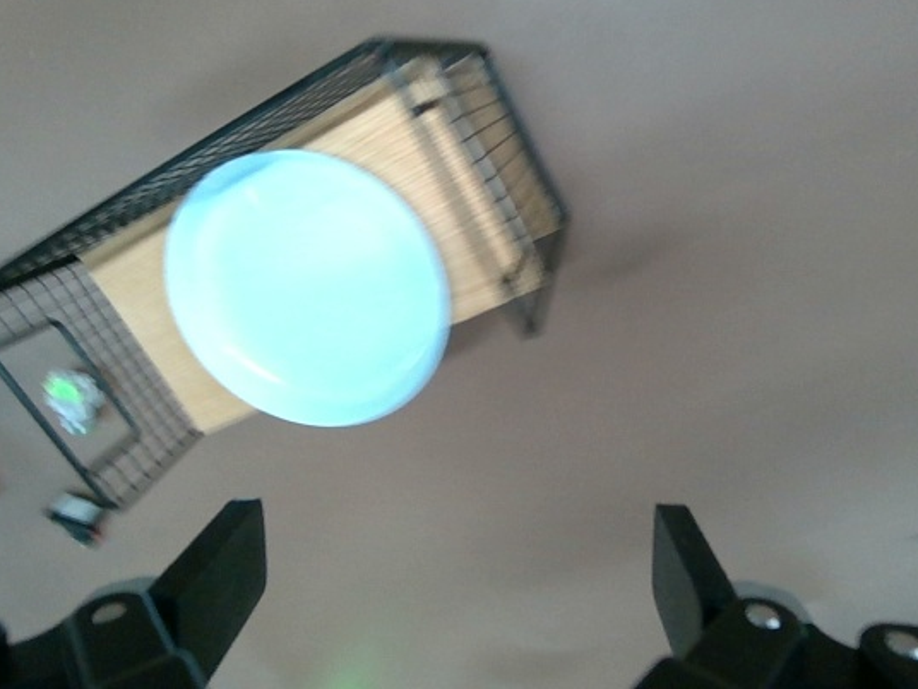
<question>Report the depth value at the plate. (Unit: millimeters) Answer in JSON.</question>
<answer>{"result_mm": 432}</answer>
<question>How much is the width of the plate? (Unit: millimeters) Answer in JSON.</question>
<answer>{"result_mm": 182}</answer>
